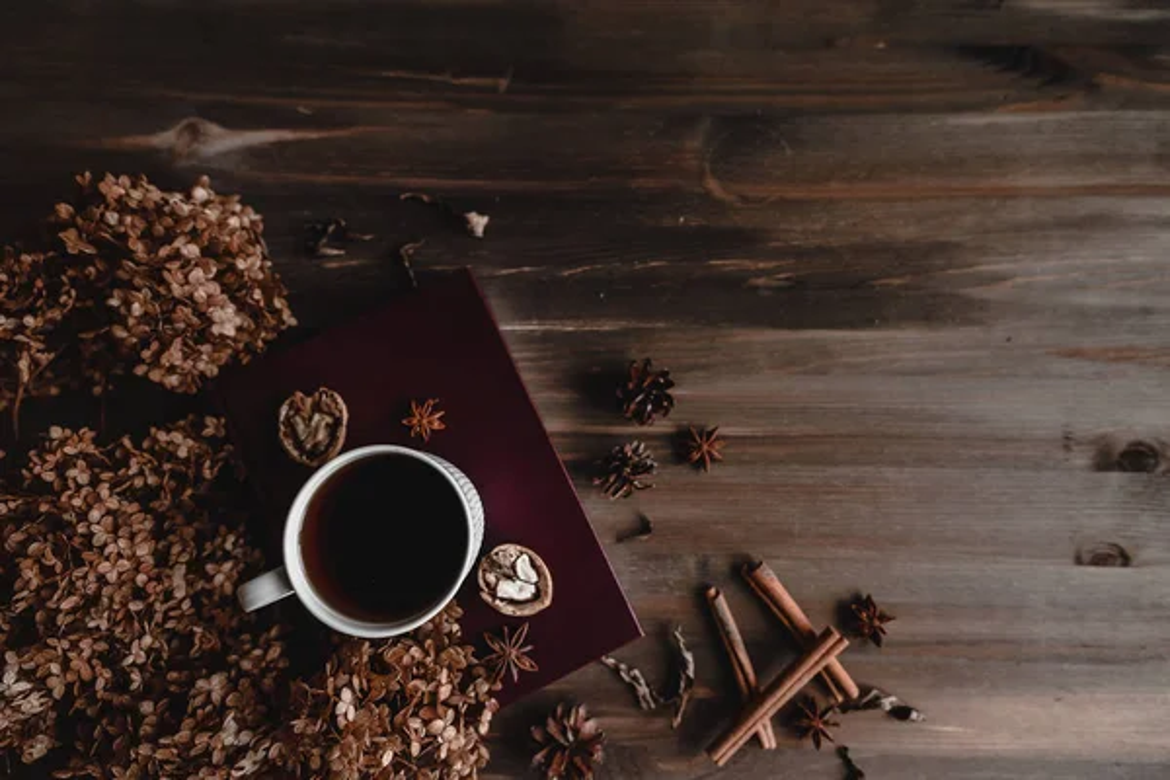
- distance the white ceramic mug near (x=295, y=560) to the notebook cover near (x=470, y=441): 4 in
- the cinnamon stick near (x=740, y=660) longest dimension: 3 in
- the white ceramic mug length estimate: 4 in
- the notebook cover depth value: 21 in
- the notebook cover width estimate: 6 in
